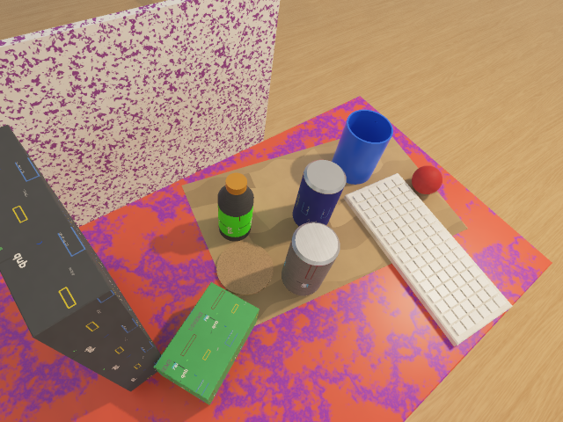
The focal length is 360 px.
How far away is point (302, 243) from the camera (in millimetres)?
482

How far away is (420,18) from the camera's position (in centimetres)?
250.9

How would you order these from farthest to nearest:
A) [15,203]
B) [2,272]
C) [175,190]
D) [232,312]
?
[175,190] > [232,312] > [15,203] > [2,272]

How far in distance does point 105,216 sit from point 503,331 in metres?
1.41

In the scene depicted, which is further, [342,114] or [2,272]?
[342,114]

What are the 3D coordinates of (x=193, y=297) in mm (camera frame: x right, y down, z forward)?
(-132, 131, 548)

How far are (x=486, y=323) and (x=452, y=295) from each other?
63mm

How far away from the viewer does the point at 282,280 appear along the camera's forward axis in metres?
0.57

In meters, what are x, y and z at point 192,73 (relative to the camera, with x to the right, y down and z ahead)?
(-0.229, -0.354, 0.935)

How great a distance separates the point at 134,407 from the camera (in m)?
0.46

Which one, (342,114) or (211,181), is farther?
(342,114)

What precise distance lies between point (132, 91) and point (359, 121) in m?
0.55

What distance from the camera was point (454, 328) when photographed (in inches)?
21.83

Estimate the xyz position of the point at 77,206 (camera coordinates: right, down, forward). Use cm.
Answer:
(-57.4, -1.4, 102.5)

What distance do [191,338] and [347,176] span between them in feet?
1.32

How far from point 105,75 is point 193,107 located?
0.880 ft

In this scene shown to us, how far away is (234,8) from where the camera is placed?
87.2 cm

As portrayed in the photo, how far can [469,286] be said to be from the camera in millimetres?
599

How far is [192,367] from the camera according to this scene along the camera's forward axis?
43.6 centimetres

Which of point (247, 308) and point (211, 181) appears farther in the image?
point (211, 181)

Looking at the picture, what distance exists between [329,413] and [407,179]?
0.45 metres

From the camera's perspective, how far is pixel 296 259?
0.48 meters

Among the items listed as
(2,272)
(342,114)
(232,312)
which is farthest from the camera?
(342,114)
